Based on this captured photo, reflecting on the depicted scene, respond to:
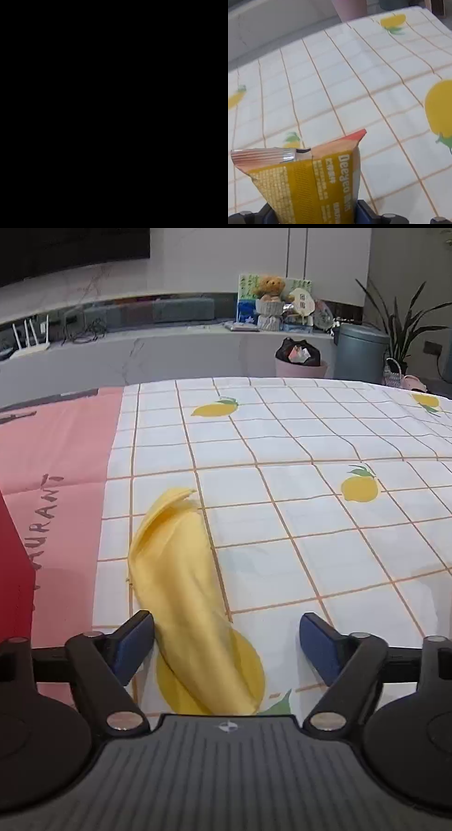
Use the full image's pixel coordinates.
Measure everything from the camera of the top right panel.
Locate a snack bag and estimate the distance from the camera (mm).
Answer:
[310,188], 102 mm

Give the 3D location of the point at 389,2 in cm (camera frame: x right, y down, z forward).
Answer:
(33.2, -73.0, 137.5)

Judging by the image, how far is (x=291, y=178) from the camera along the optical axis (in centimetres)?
10.3

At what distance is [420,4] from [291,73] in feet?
4.42

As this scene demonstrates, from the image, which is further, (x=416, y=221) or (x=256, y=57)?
(x=256, y=57)

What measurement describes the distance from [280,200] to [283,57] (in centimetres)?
37.0

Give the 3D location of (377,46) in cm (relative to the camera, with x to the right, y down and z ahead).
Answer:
(6.4, -11.0, 37.2)

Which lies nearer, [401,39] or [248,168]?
[248,168]

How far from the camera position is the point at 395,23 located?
0.42 metres

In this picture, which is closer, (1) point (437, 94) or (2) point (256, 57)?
(1) point (437, 94)

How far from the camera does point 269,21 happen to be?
4.674 ft

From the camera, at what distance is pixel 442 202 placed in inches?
7.26

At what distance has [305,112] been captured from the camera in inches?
12.07

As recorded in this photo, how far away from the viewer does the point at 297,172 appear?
103mm

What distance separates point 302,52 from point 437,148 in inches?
11.82

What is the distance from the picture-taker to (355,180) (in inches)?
4.41

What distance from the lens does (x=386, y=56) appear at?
34.8 centimetres

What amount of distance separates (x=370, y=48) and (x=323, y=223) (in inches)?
12.59
